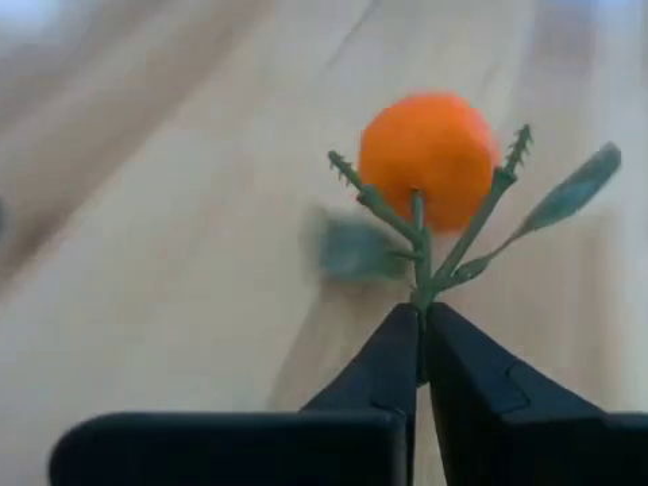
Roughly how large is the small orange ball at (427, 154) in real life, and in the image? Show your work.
Actual size ≈ 4.0 cm
Edge pixels: (374, 120), (486, 192)
Apparent size = √((486 - 374)² + (192 - 120)²) = 133 px
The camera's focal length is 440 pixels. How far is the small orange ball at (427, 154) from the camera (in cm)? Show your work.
Distance = focal length × actual size / apparent size = 440 × 4.0 / 133 = 13.2 cm
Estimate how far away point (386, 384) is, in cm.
6.5
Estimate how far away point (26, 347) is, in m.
0.13
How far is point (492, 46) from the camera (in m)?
0.26
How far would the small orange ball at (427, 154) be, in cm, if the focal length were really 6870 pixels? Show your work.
Distance = focal length × actual size / apparent size = 6870 × 4.0 / 133 = 206.6 cm
